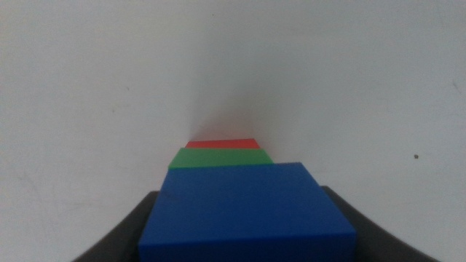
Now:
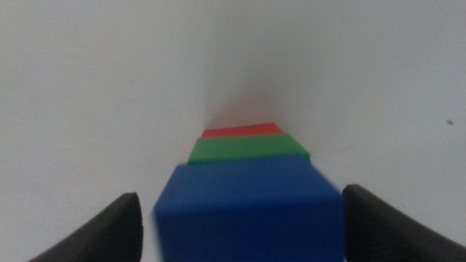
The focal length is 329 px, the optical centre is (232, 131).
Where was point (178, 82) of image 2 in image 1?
[170, 93]
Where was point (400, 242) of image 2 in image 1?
on the gripper
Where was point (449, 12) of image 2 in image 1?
[422, 57]
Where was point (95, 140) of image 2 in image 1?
[86, 139]
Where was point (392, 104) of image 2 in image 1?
[364, 134]
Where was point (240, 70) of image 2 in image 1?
[229, 88]
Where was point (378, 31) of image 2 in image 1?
[357, 67]
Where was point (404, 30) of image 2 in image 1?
[380, 68]
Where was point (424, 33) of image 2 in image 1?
[398, 73]
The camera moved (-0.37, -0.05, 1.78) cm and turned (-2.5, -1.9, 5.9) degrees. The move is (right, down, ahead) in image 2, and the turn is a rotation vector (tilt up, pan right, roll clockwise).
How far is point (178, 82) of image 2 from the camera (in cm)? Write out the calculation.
Match in image 1: (170, 93)
Lens distortion: small
Without the rotation = (170, 93) rotated by (2.5, 1.9, -5.9) degrees = (177, 85)
Parallax in y = 85 - 82 = 3 px, too small to triangulate
Depth: about 22.7 cm
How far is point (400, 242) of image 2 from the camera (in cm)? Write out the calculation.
Match in image 1: it moves with the camera, so can't triangulate
Depth: about 8.1 cm
